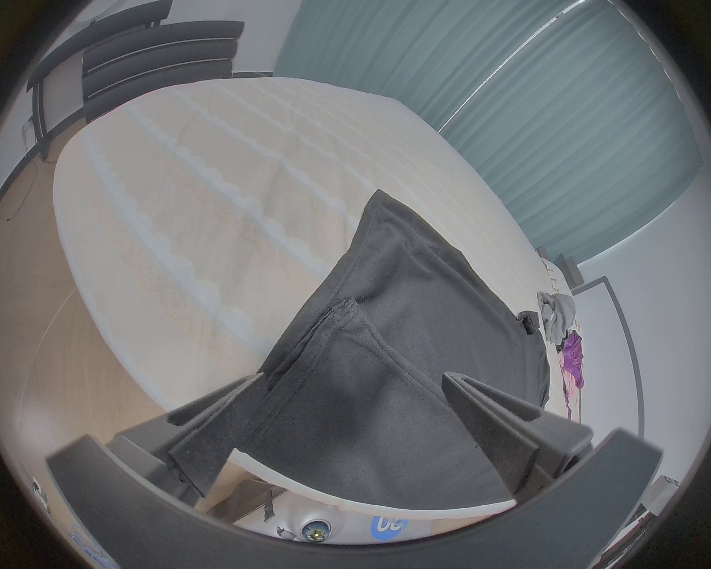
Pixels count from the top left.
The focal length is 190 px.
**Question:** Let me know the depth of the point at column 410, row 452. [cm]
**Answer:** 12.4cm

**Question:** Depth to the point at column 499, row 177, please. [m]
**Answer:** 1.100m

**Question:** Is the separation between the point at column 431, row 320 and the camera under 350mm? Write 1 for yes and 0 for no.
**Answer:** 1

